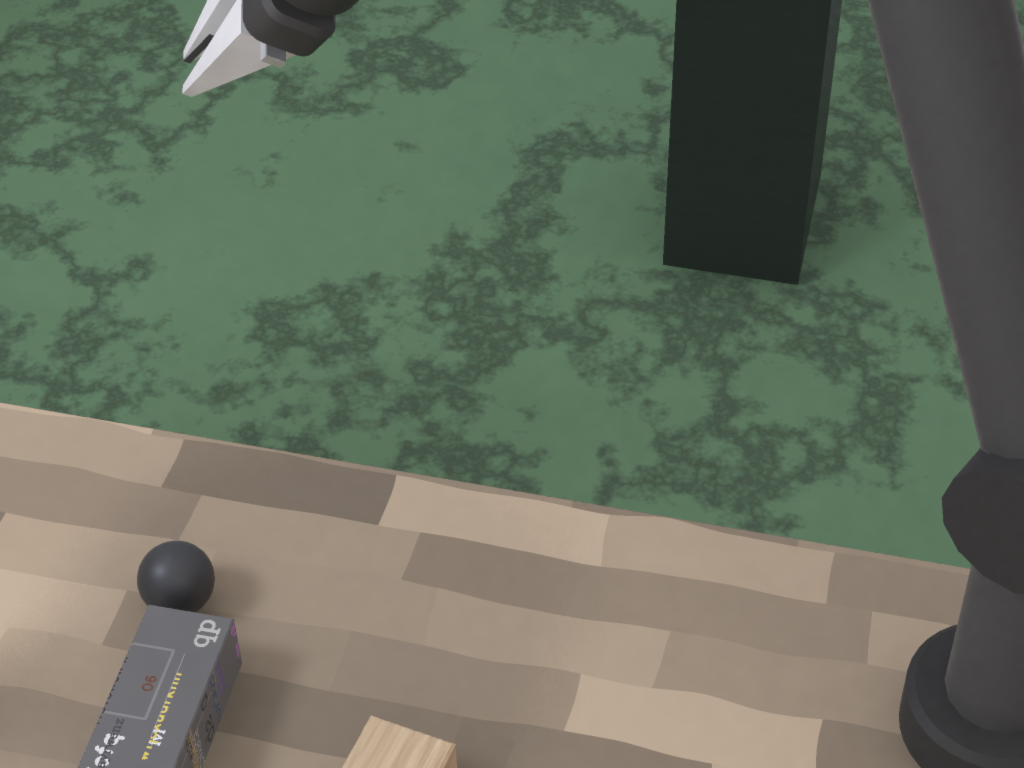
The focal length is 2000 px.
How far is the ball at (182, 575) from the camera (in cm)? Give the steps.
Physical size ≈ 3.9 cm
Endpoints: (138, 569), (214, 580)
Apparent size = √((214 − 138)² + (580 − 569)²) = 77 px
Distance = focal length × physical size / apparent size = 2000 × 3.9 / 77 = 101.3 cm
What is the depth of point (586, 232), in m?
2.37
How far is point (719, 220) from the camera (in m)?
2.26
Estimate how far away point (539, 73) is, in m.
2.59
